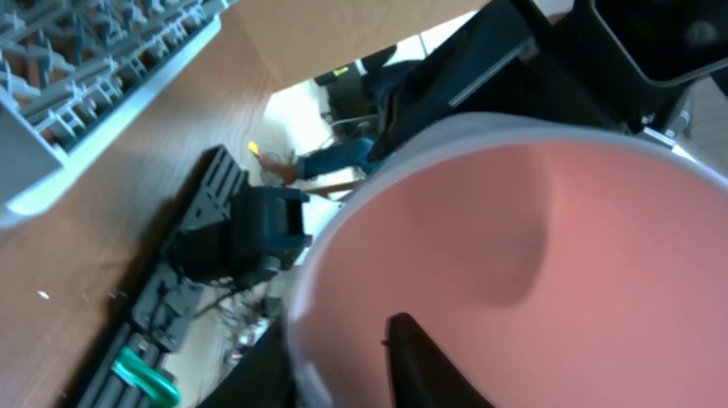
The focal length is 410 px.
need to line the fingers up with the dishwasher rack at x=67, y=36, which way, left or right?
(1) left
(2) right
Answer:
1
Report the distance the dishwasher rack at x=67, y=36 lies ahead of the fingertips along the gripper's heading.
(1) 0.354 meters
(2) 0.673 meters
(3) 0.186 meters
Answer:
1
